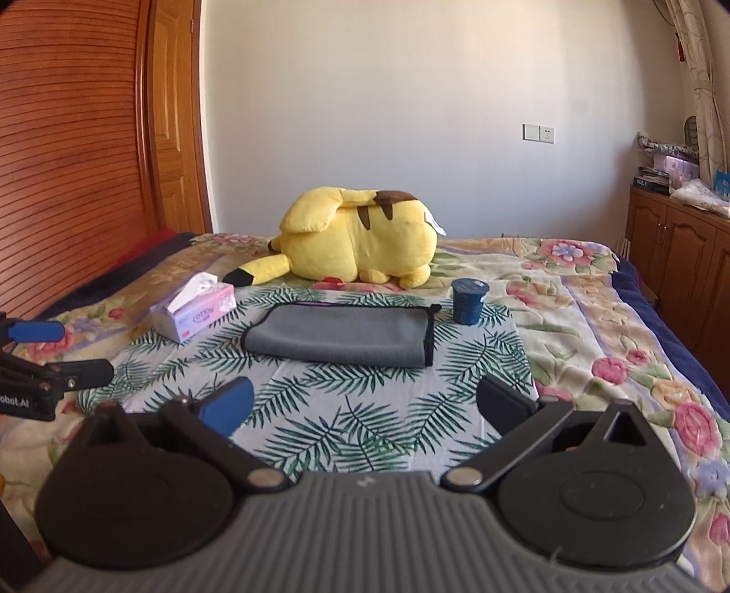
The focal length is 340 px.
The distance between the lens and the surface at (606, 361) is 0.47 meters.
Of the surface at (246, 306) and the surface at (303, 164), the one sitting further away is the surface at (303, 164).
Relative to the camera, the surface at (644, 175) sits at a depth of 1.24 meters.
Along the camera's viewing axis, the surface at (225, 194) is 1.92 meters out.
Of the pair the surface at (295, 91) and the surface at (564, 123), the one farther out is the surface at (295, 91).
